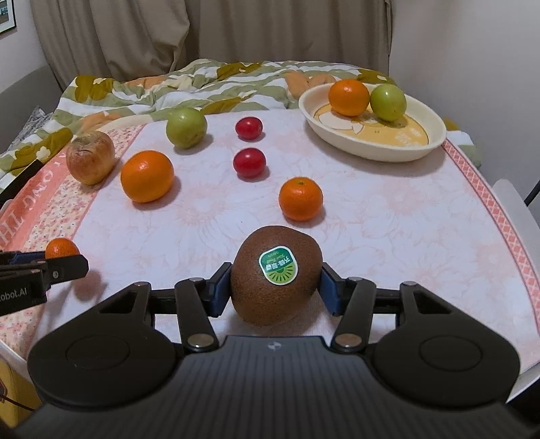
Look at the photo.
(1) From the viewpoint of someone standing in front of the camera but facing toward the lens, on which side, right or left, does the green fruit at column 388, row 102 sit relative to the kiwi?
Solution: left
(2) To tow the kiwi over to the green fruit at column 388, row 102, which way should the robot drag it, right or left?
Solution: right
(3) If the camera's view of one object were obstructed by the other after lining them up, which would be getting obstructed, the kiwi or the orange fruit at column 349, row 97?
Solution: the orange fruit
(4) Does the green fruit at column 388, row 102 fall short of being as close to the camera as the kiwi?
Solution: yes
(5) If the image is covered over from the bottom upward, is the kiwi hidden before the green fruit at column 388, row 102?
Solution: yes
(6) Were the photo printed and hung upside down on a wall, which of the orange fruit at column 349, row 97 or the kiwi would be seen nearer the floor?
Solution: the orange fruit
